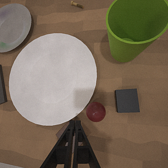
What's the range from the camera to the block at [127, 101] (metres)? 0.197 metres
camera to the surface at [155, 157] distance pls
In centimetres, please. 19.1 centimetres
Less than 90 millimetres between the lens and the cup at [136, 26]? Nope
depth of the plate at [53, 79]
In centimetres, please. 25.0 centimetres
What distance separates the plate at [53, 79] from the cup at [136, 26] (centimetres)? 20.3 centimetres
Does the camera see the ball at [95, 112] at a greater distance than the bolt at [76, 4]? Nope
